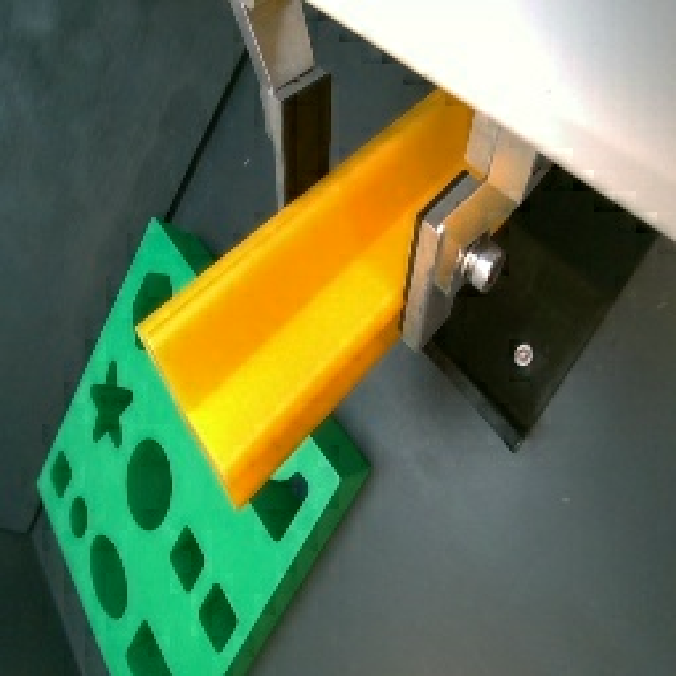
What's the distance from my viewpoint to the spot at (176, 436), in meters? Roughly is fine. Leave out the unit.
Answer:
0.31
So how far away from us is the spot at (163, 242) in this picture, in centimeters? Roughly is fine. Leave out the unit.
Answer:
33
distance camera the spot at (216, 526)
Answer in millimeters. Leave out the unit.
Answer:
286
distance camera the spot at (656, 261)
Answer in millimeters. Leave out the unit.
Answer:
229
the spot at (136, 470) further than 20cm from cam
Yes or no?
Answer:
yes
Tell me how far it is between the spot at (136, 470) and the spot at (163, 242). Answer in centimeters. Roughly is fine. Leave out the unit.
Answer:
14
